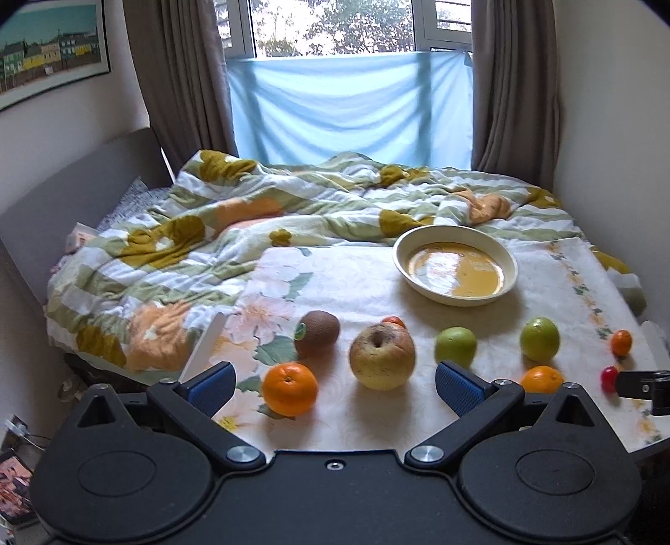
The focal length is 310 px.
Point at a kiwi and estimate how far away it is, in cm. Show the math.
Pixel: (317, 333)
Endpoints: (294, 339), (340, 327)
Apparent span = √((340 - 294)² + (339 - 327)²) = 48 px
True span ≈ 5.4 cm
Depth = focal length · true span / apparent span = 310 · 5.4 / 48 = 34.9 cm
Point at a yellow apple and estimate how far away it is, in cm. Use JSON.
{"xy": [382, 356], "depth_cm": 28.8}
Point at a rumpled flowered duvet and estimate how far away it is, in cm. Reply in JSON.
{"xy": [218, 235], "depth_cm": 99.0}
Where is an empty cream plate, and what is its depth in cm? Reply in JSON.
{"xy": [513, 262], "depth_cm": 42.1}
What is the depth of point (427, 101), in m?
1.330
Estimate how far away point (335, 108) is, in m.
1.415
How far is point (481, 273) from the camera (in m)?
0.448
